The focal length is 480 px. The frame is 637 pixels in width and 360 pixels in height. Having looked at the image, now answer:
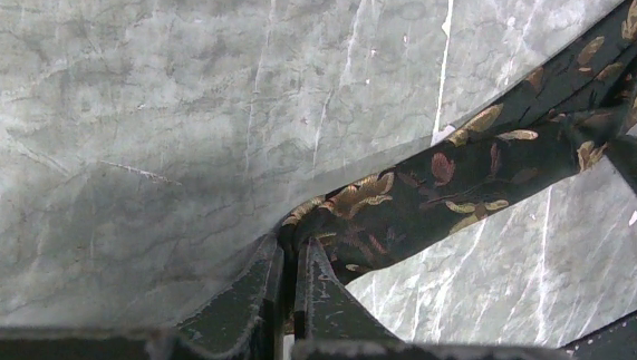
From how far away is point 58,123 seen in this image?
4.38 inches

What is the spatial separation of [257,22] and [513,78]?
113 millimetres

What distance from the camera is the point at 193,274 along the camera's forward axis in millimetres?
140

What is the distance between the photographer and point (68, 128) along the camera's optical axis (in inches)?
4.44

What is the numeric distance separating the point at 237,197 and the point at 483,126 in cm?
10.2

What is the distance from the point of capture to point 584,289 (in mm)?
273

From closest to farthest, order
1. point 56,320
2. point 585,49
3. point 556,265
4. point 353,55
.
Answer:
point 56,320 < point 353,55 < point 585,49 < point 556,265

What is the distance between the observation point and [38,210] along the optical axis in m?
0.114

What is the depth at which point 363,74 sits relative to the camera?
6.03 inches

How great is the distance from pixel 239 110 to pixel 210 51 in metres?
0.018

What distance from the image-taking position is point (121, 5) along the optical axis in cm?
11.2

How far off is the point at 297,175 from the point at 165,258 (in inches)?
1.81

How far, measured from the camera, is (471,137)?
0.185 metres

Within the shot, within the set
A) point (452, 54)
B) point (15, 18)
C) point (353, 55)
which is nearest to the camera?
point (15, 18)

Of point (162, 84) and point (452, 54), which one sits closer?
point (162, 84)

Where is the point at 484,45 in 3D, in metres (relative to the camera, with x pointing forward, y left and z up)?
(0.179, -0.061, 0.050)

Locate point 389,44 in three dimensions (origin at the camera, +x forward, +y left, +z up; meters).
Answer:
(0.156, -0.023, 0.044)

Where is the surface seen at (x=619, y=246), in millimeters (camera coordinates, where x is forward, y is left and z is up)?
(283, -178, -40)

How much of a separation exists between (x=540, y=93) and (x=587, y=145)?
0.030 m

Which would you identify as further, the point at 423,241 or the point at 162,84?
the point at 423,241

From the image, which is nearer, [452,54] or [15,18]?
[15,18]

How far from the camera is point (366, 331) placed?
0.078m

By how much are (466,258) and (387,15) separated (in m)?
0.110
